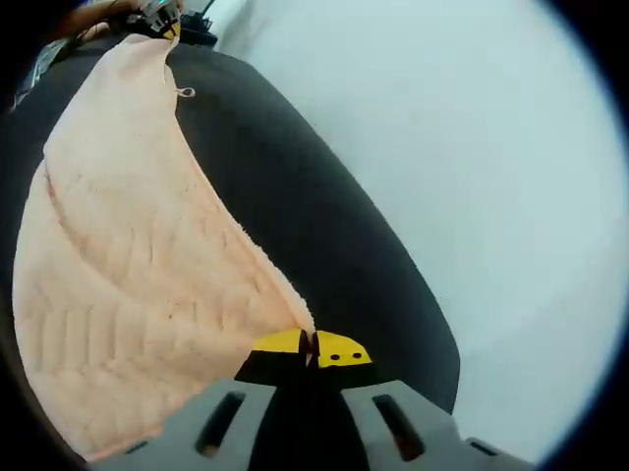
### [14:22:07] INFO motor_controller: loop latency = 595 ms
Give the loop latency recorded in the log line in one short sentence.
The loop latency was 595 ms.

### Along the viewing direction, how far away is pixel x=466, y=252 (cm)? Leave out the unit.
32.5

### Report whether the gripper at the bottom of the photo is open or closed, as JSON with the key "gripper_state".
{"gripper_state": "closed"}

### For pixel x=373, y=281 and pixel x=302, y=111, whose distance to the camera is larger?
pixel x=302, y=111

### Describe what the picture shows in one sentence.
A wrist-camera view shows a pale peach cloth stretched over a dark surface, with a yellow-tipped gripper at its near corner and another gripper at the far end, beside a pale floor.

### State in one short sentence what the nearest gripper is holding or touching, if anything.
It is holding the edge of a pale peach cloth.

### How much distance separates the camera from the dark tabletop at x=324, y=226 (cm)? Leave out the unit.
25.3

